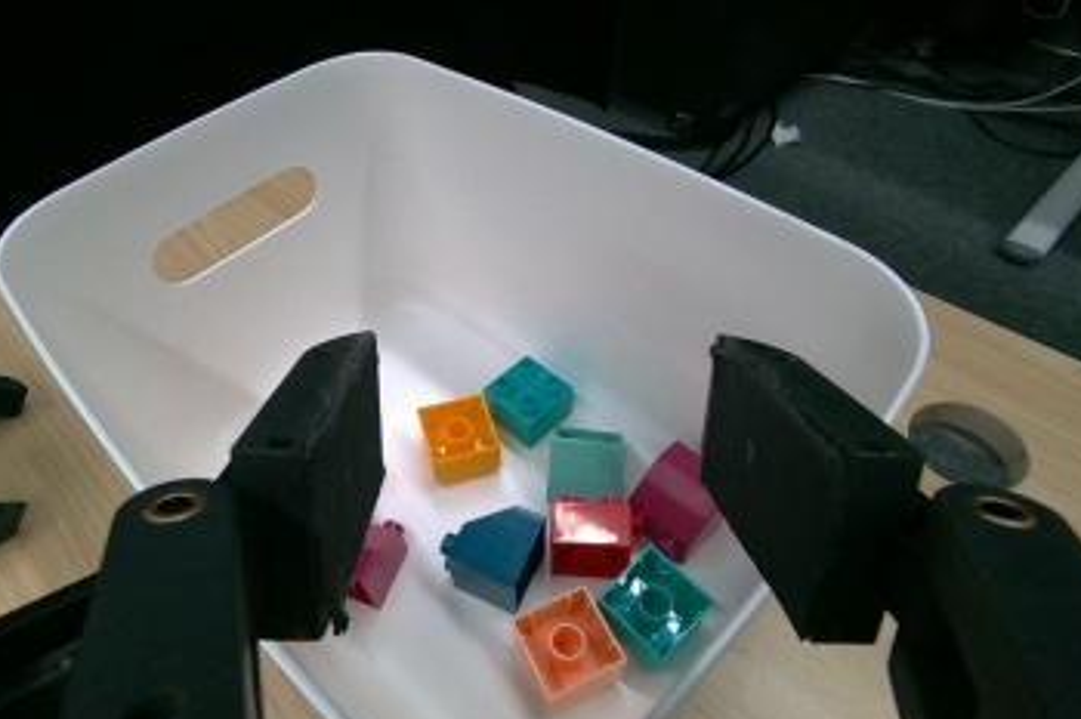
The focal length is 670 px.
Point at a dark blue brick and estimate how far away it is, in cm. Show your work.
Location: (498, 553)
Edges: (473, 593), (513, 506)
Span in pixels = √((513 - 473)² + (593 - 506)²) = 96 px
True span ≈ 3.8 cm
Distance from the camera = focal length × true span / span in pixels = 670 × 3.8 / 96 = 26.5 cm
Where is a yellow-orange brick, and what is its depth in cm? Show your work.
Location: (458, 439)
Edges: (452, 398), (472, 479)
Span in pixels = √((472 - 452)² + (479 - 398)²) = 83 px
True span ≈ 3.8 cm
Distance from the camera = focal length × true span / span in pixels = 670 × 3.8 / 83 = 30.7 cm
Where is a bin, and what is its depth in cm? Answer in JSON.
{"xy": [486, 192], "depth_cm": 30.2}
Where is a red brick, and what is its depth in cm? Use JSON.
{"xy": [591, 535], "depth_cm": 25.8}
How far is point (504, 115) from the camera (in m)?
0.264
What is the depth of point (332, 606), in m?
0.079
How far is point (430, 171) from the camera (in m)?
0.320
